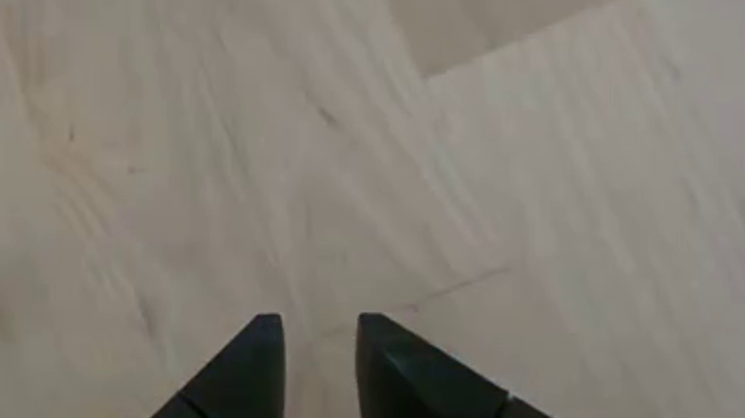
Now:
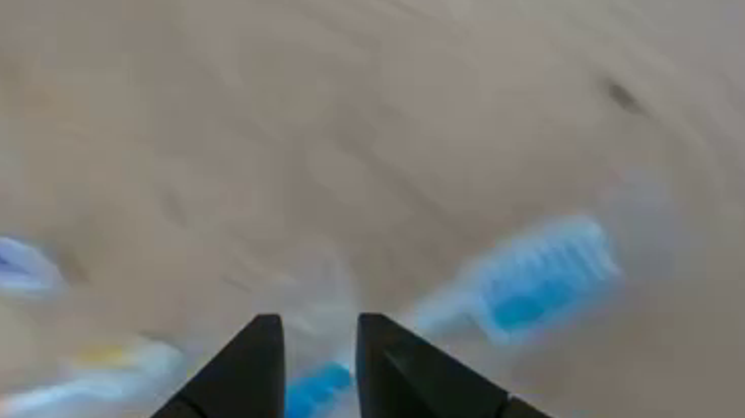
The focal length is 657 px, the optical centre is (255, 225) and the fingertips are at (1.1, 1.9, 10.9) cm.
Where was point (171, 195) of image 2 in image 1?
[145, 291]
